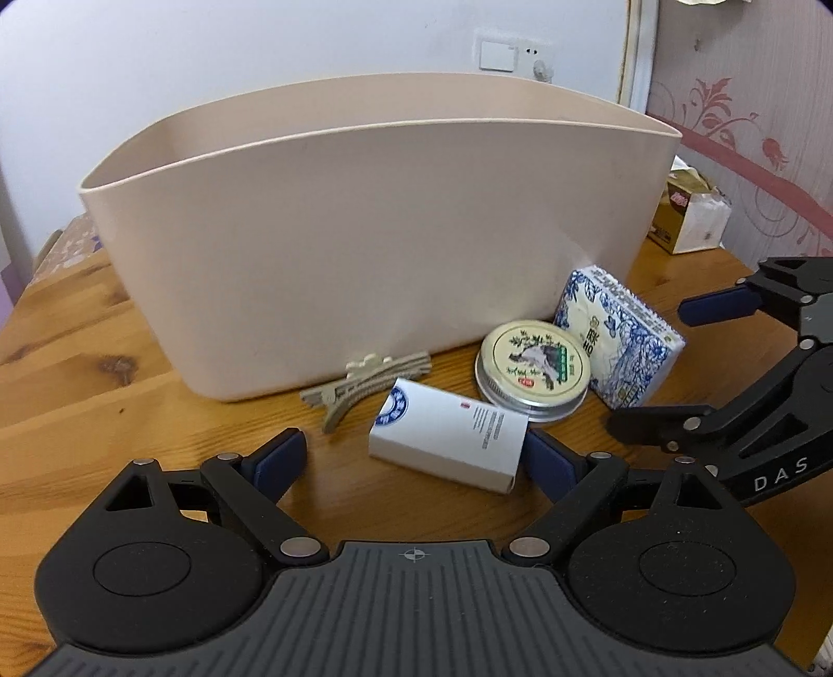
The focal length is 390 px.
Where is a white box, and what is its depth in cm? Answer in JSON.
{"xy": [441, 433], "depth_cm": 14.8}
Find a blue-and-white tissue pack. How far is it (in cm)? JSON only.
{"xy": [631, 346], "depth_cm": 15.6}
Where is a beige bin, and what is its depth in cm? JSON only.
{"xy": [287, 234], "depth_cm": 11.5}
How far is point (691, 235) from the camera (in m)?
0.280
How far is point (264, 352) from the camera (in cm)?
15.0
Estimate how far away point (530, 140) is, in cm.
11.6
